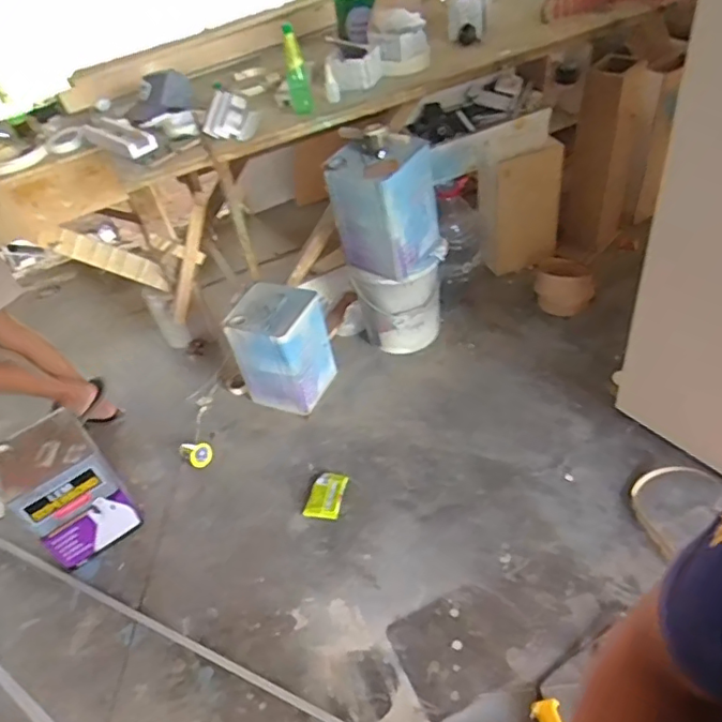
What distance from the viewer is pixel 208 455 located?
1818 mm

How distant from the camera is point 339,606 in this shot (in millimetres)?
1470

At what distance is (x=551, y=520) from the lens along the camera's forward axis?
155.8cm

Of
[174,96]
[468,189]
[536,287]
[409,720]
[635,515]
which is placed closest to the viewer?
[409,720]

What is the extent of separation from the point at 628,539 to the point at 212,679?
1.038 m

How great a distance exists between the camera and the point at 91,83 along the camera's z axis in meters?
1.855

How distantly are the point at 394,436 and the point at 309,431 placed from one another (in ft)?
0.914

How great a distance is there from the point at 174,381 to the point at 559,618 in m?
1.531

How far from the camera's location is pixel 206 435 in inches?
73.79

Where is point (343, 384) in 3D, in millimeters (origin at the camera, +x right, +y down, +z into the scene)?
(-60, 78, 2034)

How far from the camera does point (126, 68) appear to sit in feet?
6.498

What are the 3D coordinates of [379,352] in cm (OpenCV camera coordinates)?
(6.6, -2.8, 210.2)

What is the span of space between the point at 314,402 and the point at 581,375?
847 mm

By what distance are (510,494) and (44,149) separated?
5.394ft

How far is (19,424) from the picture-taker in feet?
6.858

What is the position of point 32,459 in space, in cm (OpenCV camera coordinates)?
(-82.5, 24.6, 150.6)

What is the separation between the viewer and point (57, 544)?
1.572 m

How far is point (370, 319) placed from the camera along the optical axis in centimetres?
206.4

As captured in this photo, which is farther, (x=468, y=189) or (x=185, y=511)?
(x=468, y=189)

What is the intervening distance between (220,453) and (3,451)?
569mm

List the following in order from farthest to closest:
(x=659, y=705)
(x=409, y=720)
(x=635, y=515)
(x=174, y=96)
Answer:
(x=174, y=96), (x=635, y=515), (x=409, y=720), (x=659, y=705)

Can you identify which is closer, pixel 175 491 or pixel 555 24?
pixel 175 491

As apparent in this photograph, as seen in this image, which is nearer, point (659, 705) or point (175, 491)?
point (659, 705)
